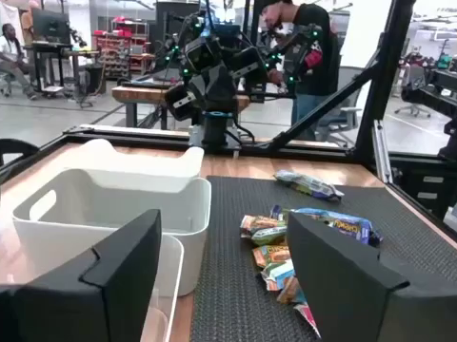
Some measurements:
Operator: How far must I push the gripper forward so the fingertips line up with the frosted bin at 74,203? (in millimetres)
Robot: About 281 mm, forward only.
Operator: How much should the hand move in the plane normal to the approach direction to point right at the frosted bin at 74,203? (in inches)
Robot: Shift 7.3 in to the left and 4.9 in down.
